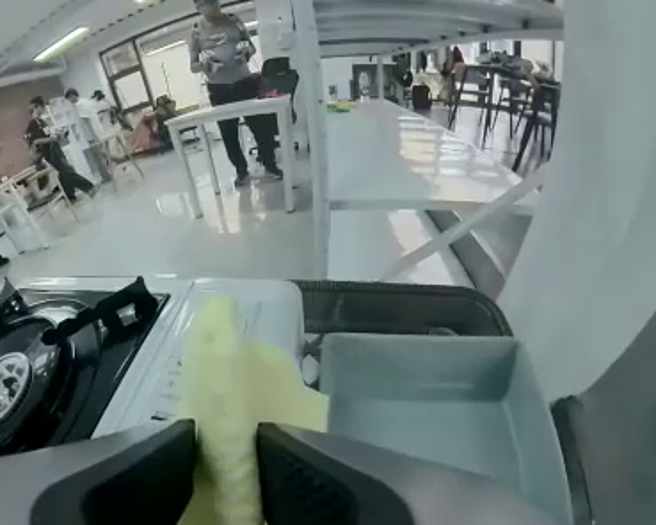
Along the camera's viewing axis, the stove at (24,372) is 9.2 cm out.
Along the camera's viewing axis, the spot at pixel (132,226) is 189.8 cm out.
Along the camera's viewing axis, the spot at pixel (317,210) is 55.5 cm out.
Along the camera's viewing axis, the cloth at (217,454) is 8.3 cm out.
